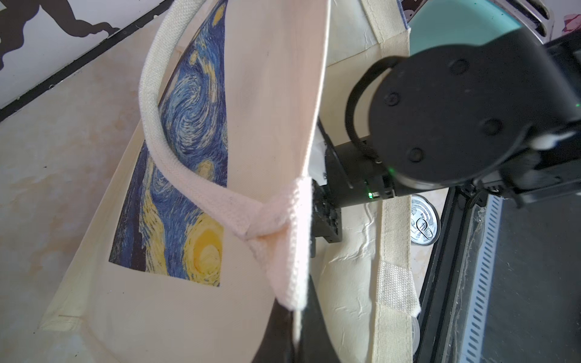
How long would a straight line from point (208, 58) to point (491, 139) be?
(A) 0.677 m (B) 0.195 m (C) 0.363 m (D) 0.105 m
(B)
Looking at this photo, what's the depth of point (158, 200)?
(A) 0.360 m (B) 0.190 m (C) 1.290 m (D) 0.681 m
(B)
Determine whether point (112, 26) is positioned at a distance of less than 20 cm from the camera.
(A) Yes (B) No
(B)
